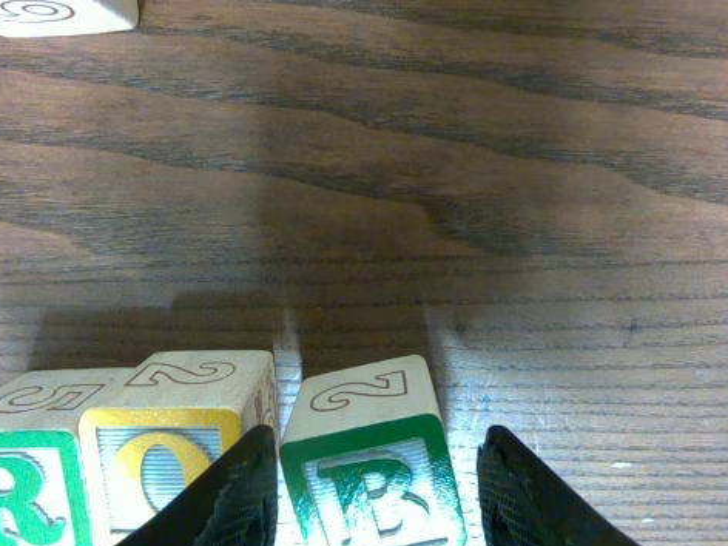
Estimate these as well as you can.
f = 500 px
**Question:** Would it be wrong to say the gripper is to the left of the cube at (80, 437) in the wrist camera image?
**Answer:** yes

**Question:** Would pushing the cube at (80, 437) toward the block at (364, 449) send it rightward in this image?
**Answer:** yes

